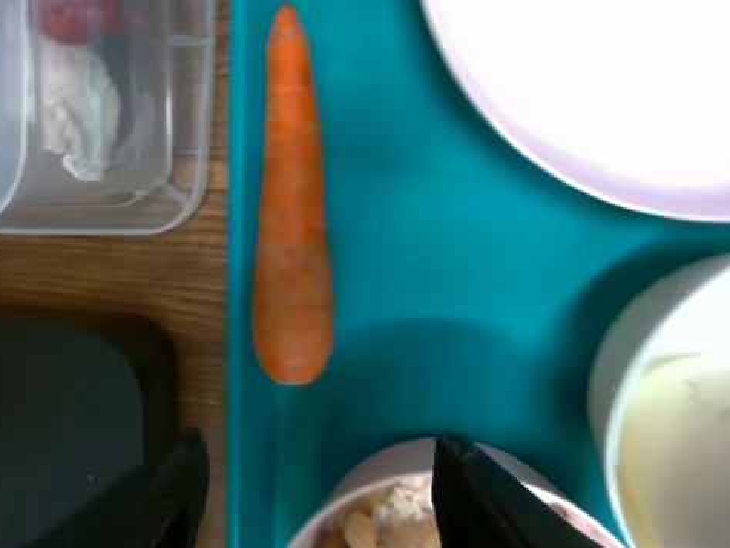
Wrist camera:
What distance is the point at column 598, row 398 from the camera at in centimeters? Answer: about 16.3 cm
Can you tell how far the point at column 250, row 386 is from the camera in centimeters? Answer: about 18.6 cm
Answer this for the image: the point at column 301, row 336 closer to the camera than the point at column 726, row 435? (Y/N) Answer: N
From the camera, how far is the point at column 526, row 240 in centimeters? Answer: about 18.1 cm
